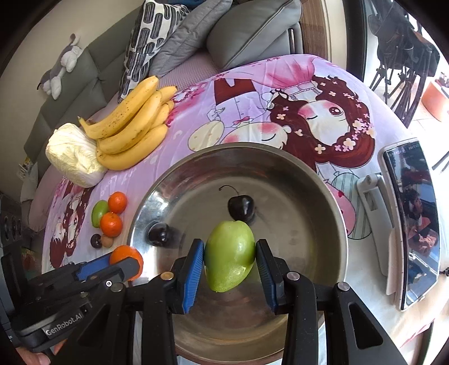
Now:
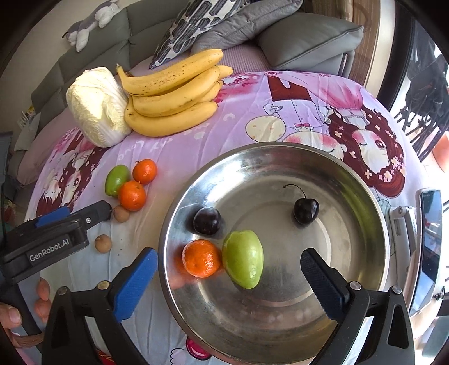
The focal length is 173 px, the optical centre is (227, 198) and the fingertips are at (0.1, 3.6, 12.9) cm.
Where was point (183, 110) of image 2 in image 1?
[138, 140]
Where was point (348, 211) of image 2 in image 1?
[294, 199]
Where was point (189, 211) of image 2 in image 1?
[145, 229]
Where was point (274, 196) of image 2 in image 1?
[214, 200]
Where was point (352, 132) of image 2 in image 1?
[299, 109]
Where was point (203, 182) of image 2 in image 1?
[152, 202]
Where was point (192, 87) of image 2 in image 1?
[139, 119]
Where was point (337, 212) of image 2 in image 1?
[281, 201]
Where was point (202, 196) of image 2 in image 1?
[154, 214]
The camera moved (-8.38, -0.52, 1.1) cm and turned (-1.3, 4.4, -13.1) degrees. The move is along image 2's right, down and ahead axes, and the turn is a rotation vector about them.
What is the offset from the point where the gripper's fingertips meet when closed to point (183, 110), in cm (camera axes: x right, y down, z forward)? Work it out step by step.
In image 1: (138, 140)
Lens distortion: too large to triangulate
Depth ≈ 25.0 cm
Right of the camera ≈ -7.3 cm
Down from the camera ≈ -14.4 cm
From the fingertips = (right, down, depth) − fingertips = (-7.3, -14.4, 25.0) − (0.1, 3.6, 12.9) = (-7.4, -18.0, 12.1) cm
Is that point where the fingertips would close? no
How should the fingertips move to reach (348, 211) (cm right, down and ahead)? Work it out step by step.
In image 1: (294, 199)
Lens distortion: too large to triangulate
Depth ≈ 16.0 cm
Right of the camera ≈ 13.6 cm
Down from the camera ≈ 1.5 cm
From the fingertips = (right, down, depth) − fingertips = (13.6, 1.5, 16.0) − (0.1, 3.6, 12.9) = (13.5, -2.1, 3.1) cm
Is that point where the fingertips would close? no
